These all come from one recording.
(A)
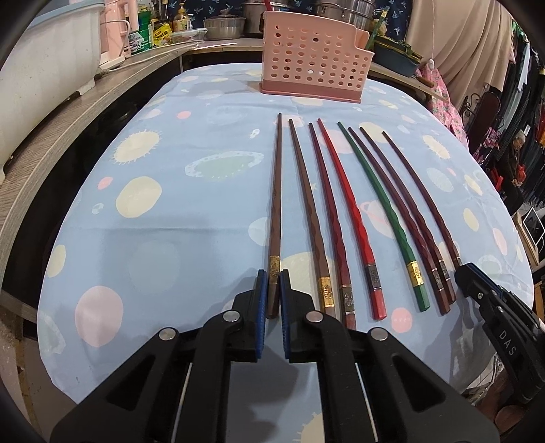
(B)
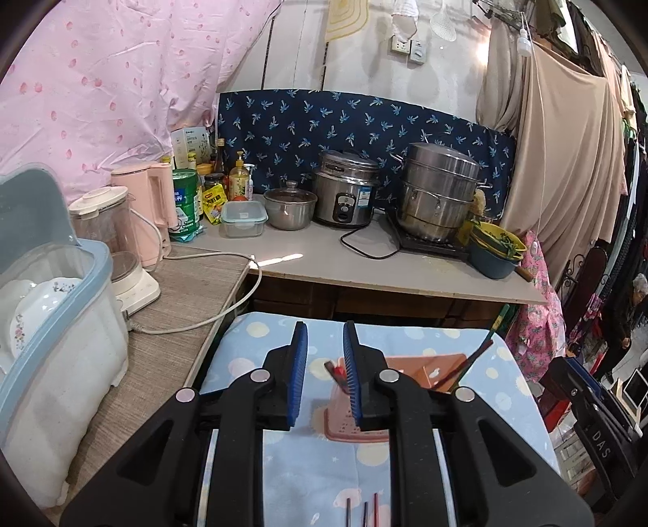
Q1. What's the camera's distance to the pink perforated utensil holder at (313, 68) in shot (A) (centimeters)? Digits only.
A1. 26.2

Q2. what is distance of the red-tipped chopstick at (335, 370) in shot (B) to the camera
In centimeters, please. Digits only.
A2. 19.7

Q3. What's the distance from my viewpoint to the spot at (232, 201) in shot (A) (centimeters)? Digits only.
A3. 16.2

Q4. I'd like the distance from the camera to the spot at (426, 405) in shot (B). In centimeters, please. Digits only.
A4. 6.1

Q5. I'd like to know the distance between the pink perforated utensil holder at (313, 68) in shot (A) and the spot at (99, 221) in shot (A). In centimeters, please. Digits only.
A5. 34.7

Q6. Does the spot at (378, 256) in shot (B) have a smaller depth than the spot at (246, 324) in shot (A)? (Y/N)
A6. N

